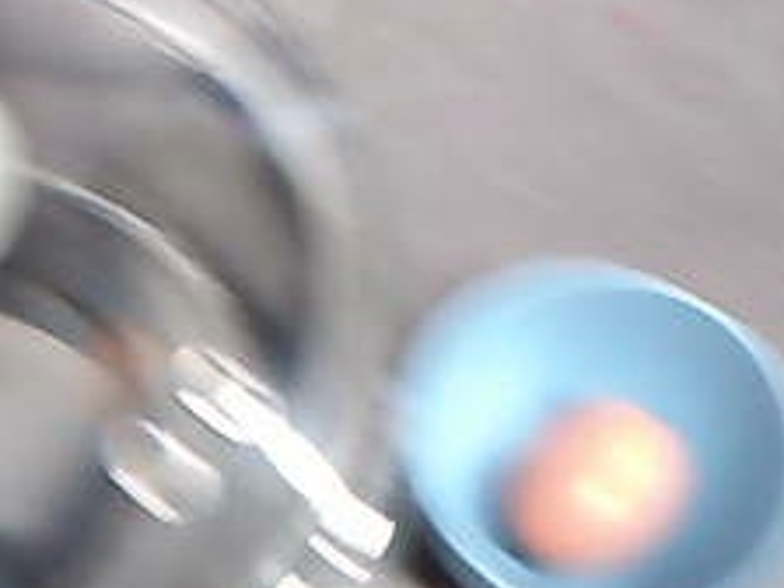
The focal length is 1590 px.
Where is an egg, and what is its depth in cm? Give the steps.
Location: (607, 481)
Edge pixels: (542, 434), (656, 547)
Span in pixels = √((656 − 542)² + (547 − 434)²) = 161 px
Real span ≈ 4.9 cm
Distance from the camera = focal length × real span ÷ span in pixels = 1590 × 4.9 ÷ 161 = 48.4 cm
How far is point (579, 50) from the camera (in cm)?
59.9
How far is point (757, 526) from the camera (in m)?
0.46
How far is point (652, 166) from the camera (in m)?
0.58
